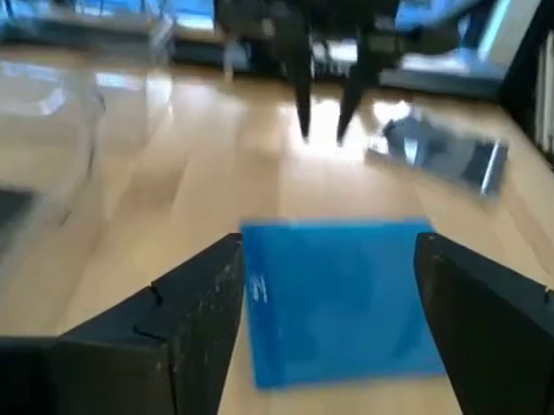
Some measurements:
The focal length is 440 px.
The blue case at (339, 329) sits 20.6 centimetres from the gripper's fingertips.
